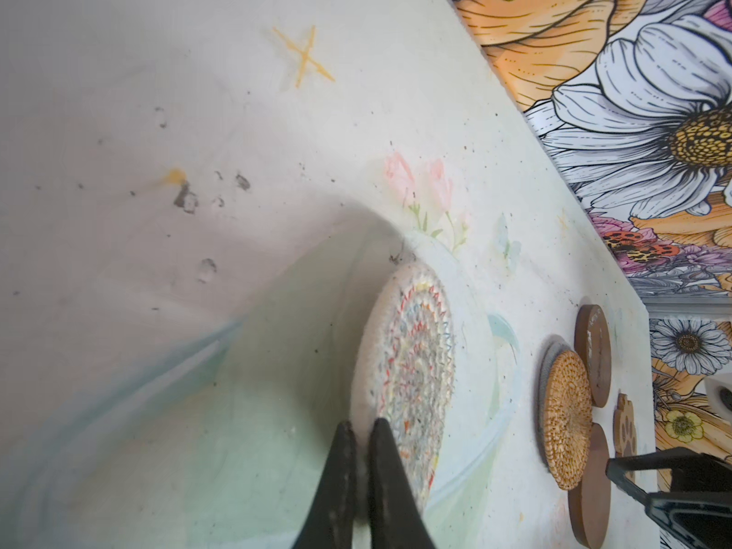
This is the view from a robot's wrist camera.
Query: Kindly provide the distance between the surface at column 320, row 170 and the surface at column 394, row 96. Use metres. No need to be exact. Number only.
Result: 0.07
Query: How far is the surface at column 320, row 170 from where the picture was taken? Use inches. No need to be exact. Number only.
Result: 5
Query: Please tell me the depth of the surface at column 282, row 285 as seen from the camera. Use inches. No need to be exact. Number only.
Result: 5
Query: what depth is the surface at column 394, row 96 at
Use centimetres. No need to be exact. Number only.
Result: 17
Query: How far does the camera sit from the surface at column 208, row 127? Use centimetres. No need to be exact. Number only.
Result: 10
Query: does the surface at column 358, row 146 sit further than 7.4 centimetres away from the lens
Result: Yes
